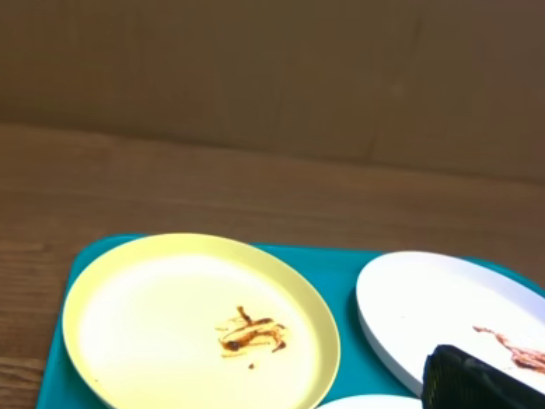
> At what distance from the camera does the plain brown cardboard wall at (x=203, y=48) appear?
around 552 millimeters
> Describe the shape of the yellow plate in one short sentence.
The yellow plate is round.
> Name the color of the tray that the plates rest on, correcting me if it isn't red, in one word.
Teal
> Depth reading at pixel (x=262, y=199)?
around 519 millimeters
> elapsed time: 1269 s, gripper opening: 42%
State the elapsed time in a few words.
1269 s
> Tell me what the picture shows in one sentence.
Plates with smears of reddish-brown food residue sit on a tray on a wooden surface, with a plain brown backdrop behind and a dark object at the lower right.
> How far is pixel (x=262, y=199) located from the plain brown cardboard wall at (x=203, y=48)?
around 203 millimeters
